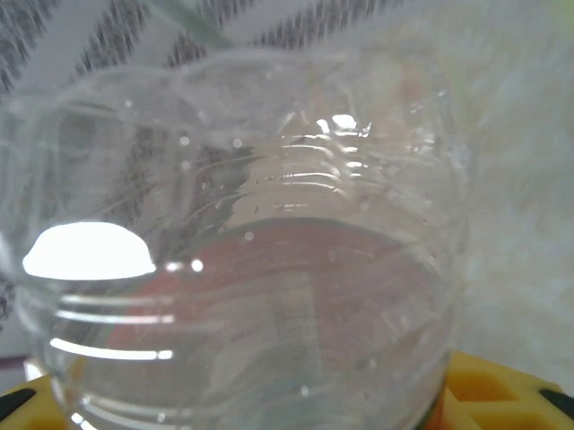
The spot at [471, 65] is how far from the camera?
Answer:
454 millimeters.
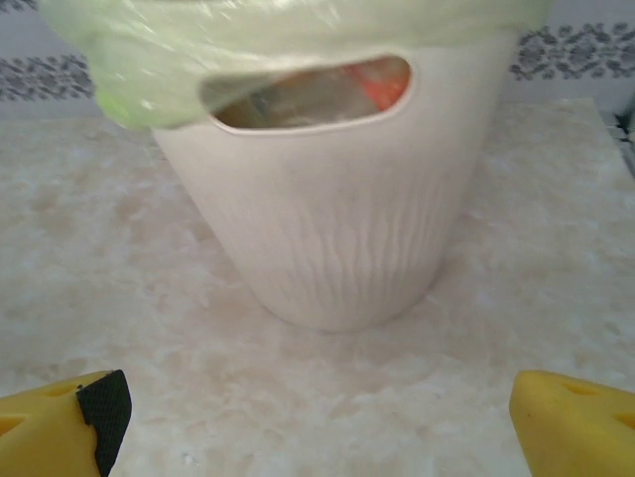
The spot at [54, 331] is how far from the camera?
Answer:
408 millimeters.
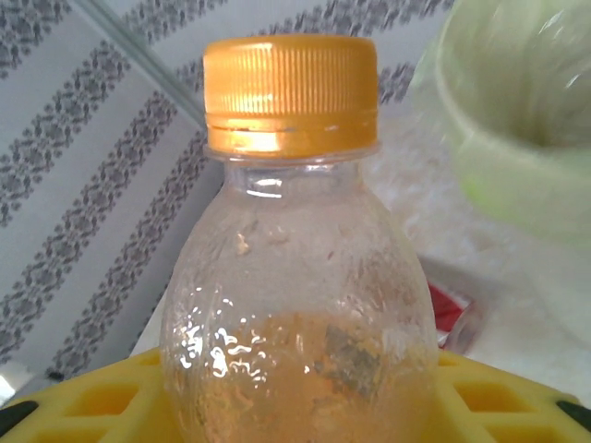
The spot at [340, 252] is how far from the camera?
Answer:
78 millimeters.
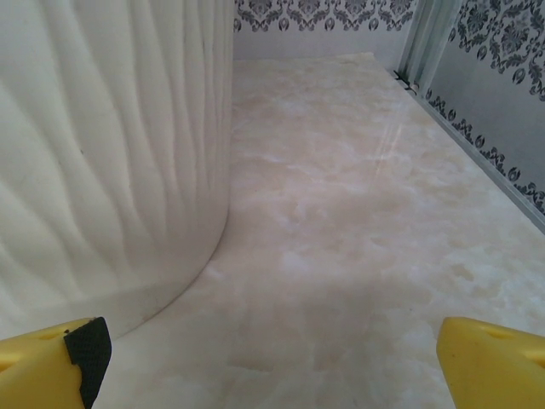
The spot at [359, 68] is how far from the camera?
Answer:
435 millimeters.
